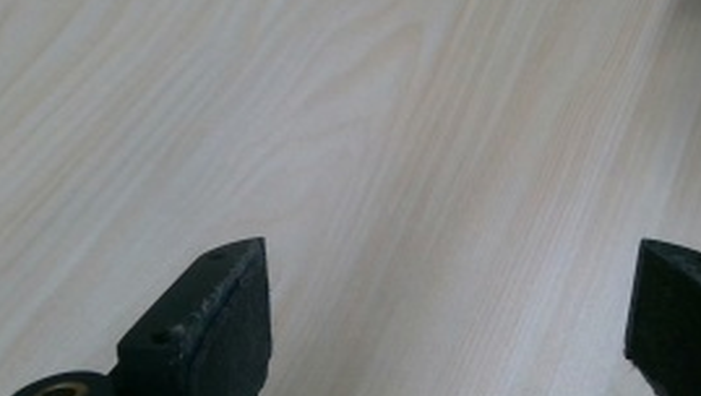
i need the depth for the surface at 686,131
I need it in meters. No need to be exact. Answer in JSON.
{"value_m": 0.25}
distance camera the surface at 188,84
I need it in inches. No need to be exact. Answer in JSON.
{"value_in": 9}
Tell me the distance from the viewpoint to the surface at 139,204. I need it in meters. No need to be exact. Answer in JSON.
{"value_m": 0.22}
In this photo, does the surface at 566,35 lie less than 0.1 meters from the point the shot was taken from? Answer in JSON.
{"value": false}
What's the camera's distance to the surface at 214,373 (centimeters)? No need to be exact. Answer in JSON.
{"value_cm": 7}
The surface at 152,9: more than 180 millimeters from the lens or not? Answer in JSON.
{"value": true}
